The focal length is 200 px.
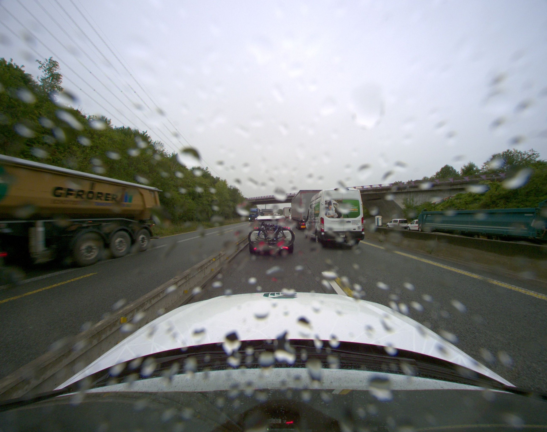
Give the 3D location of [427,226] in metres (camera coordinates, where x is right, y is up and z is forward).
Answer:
(9.53, -0.76, 13.03)

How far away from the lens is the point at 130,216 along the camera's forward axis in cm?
909

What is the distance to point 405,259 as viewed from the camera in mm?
7019

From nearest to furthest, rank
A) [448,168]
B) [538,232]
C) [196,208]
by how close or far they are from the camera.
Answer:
[538,232]
[196,208]
[448,168]

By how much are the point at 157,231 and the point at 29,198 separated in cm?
542

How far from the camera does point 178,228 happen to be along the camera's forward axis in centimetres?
2110

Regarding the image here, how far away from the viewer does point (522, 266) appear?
16.6ft

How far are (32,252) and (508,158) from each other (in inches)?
2817

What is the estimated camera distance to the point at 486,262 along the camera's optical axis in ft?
19.3

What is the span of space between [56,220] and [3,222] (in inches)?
42.9

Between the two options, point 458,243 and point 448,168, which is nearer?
point 458,243

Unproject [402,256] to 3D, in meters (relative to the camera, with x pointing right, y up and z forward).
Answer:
(4.52, -1.49, 7.39)

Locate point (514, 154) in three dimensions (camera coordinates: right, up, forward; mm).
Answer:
(50048, 12489, 43190)

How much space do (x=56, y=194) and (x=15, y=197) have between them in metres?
0.77

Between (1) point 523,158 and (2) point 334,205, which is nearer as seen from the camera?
(2) point 334,205

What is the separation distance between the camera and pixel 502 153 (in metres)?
47.8

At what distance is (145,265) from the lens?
653 cm

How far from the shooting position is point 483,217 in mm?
9408

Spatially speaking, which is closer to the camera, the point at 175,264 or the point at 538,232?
the point at 175,264

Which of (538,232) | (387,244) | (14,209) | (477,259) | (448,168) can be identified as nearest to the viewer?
(14,209)

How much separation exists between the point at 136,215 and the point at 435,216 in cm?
1632

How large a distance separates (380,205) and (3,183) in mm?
63496

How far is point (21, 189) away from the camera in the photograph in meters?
4.80
